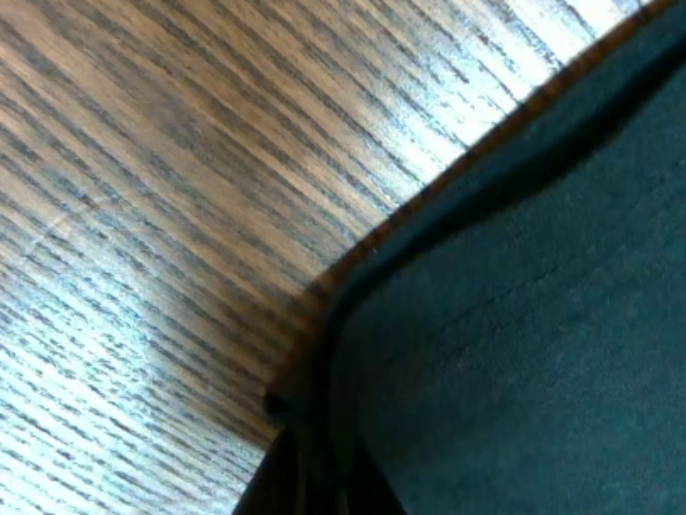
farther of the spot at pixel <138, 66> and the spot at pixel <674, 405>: The spot at pixel <674, 405>
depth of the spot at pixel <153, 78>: 76mm
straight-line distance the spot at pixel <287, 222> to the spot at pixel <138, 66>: 30mm
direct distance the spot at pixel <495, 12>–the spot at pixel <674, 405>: 73mm
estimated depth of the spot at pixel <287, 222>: 84mm
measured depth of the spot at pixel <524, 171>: 84mm
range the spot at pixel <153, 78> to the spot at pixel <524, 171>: 56mm
